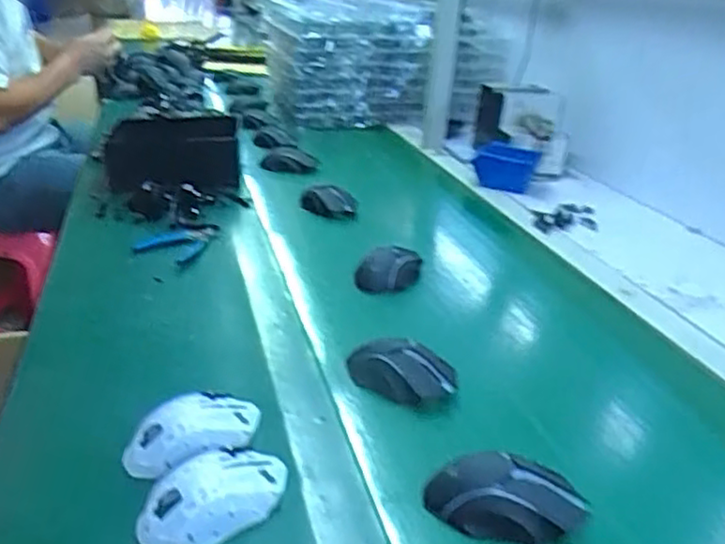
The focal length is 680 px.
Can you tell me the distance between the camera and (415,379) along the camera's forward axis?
653 millimetres

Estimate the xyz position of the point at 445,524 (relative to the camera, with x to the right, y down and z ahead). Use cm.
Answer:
(6.3, 19.0, 51.2)

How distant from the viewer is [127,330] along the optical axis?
0.755 m

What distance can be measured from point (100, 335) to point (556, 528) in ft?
1.683

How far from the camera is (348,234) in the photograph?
112.7cm

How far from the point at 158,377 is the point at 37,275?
1120 millimetres

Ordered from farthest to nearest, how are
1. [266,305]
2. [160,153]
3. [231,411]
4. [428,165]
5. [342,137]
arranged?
[342,137]
[428,165]
[160,153]
[266,305]
[231,411]

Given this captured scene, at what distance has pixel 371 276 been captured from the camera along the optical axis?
84.2 centimetres

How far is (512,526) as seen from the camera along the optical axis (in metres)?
0.503

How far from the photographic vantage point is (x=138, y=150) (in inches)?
48.74

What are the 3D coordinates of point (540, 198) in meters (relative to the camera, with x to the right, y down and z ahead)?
(0.315, -0.130, 1.237)

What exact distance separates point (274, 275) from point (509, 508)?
0.469 meters

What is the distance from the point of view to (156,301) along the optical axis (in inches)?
31.80

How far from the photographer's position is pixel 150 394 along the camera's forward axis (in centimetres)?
64.5

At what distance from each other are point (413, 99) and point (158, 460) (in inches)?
49.89

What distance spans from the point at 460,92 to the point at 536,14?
0.239 metres

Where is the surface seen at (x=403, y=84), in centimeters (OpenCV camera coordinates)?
(9.6, -44.0, 163.0)

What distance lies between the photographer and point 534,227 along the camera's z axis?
1088mm

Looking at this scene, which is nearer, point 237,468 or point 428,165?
point 237,468

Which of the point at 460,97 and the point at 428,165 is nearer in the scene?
the point at 428,165

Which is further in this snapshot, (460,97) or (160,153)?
(460,97)

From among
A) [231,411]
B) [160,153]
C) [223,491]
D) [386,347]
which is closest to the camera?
[223,491]

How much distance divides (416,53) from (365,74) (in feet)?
0.425
